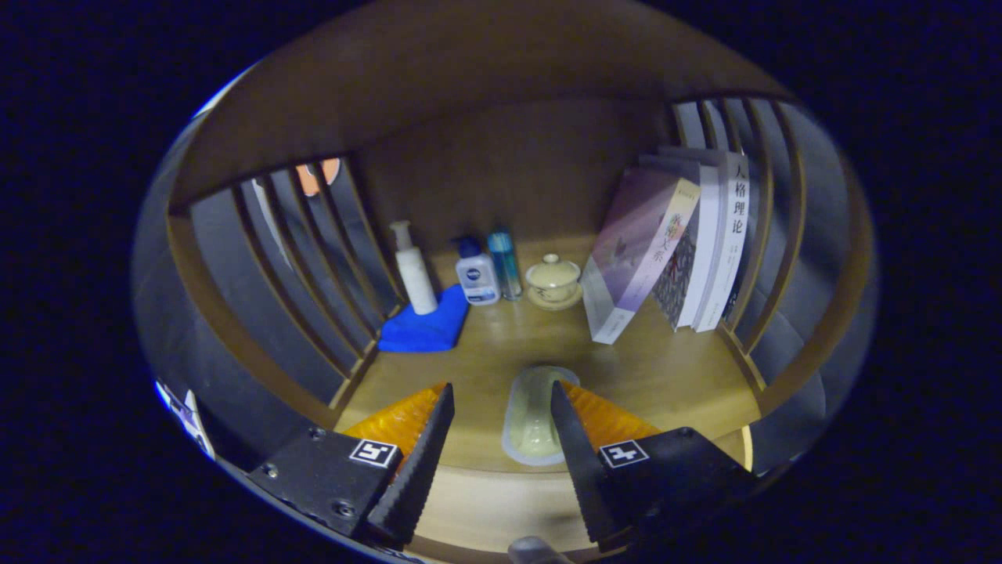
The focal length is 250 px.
Q: The lidded ceramic cup width?
A: Approx. 77 millimetres.
Q: please estimate depth for the lidded ceramic cup
A: Approx. 366 millimetres.
